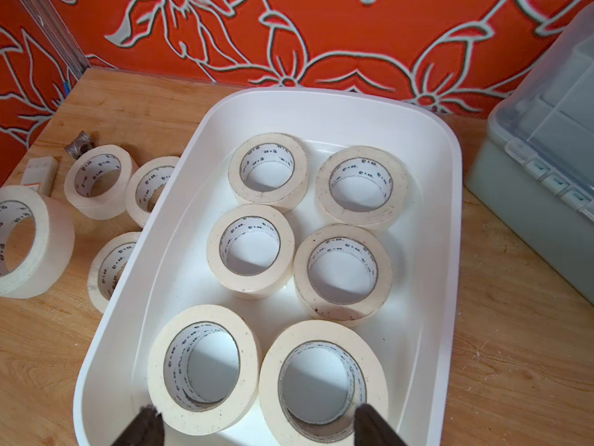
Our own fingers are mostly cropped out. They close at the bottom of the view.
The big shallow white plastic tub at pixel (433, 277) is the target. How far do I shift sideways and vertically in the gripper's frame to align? Right 185 mm, then down 73 mm
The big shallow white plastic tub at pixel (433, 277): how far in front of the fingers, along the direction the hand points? About 208 mm
